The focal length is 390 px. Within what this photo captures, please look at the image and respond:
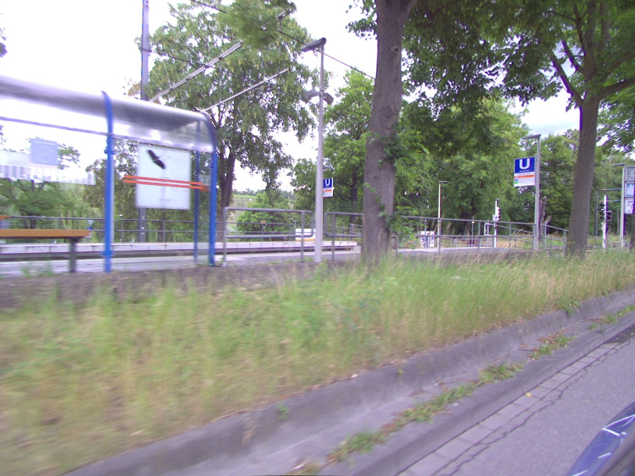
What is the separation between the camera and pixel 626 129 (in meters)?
17.0

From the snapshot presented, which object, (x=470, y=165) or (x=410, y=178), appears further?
(x=470, y=165)

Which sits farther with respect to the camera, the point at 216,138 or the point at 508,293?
the point at 216,138

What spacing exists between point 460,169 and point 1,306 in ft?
129

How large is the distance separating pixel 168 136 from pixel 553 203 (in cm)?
5277

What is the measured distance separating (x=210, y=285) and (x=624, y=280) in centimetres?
893

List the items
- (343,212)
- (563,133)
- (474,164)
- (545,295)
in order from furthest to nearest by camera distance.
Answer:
1. (563,133)
2. (474,164)
3. (343,212)
4. (545,295)

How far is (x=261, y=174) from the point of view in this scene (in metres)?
22.5

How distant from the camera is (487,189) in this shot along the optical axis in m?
35.1

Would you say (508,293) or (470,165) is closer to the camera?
(508,293)

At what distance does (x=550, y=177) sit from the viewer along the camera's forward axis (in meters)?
54.4

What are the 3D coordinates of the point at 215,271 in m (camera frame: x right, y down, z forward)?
(-1.49, 0.47, 5.66)

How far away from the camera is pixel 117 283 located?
4.75m

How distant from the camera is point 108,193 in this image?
497 centimetres

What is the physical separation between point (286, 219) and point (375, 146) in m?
48.9

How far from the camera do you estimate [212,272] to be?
5632 mm

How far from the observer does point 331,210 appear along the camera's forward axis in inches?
294

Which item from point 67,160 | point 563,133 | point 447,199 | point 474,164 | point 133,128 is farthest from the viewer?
point 563,133

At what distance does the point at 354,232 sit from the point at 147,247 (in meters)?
8.87

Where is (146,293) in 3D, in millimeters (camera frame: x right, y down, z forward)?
(-2199, 683, 4967)

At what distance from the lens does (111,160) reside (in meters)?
5.01

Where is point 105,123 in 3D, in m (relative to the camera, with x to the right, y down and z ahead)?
(-2.71, -1.40, 4.88)

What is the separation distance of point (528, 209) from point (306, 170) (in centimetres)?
3597
